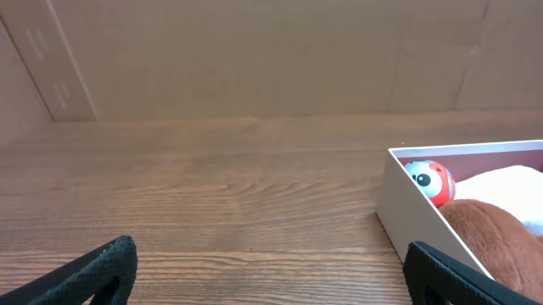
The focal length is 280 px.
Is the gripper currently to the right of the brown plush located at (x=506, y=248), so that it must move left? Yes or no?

no

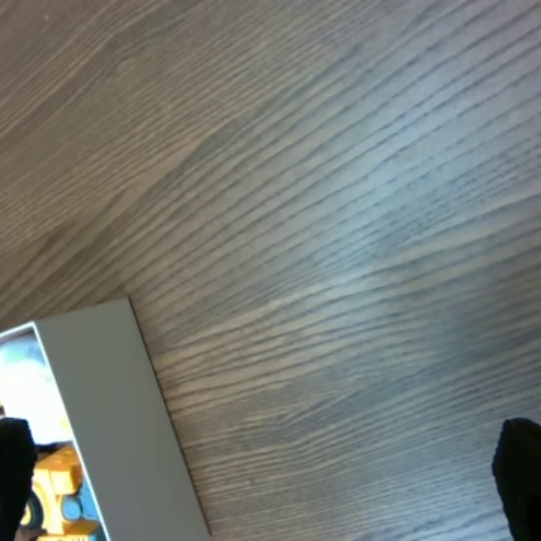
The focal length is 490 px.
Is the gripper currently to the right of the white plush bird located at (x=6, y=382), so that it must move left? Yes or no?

yes

